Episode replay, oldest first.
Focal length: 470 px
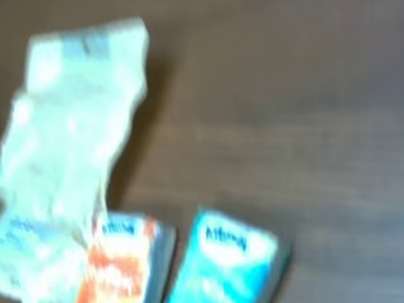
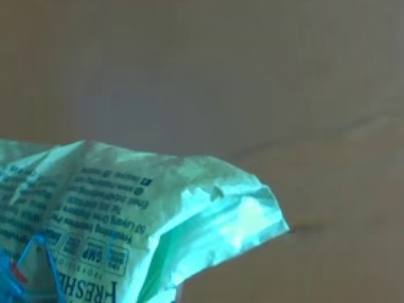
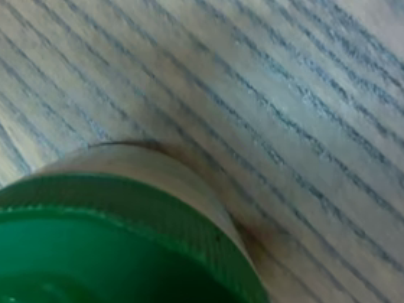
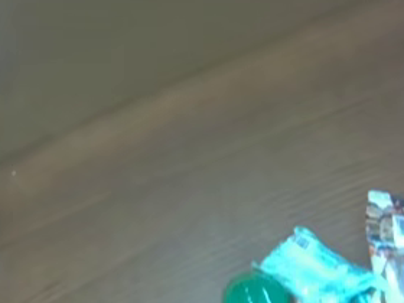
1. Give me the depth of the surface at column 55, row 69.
About 67.2 cm.
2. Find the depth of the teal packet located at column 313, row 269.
About 54.3 cm.
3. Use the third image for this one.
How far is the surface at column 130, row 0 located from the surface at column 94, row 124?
About 3.8 cm.
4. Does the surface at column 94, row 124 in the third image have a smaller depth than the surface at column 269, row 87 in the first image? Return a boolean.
True
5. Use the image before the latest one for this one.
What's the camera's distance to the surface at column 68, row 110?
About 13.8 cm.
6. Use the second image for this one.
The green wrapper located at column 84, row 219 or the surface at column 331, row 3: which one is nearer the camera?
The green wrapper located at column 84, row 219.
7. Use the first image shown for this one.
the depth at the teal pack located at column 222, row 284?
About 25.8 cm.
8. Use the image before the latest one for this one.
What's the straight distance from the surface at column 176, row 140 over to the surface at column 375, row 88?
About 5.7 cm.
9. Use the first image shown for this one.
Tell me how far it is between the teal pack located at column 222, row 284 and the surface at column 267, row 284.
About 2.3 cm.
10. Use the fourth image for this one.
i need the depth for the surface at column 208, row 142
About 70.5 cm.
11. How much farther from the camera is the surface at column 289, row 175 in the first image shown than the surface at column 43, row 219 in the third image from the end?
20.6 cm.
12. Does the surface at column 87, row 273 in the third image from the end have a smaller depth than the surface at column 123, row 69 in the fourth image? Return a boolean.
True
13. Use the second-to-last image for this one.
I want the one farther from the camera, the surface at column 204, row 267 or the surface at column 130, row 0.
The surface at column 130, row 0.
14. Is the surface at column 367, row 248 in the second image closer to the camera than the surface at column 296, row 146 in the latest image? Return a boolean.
True
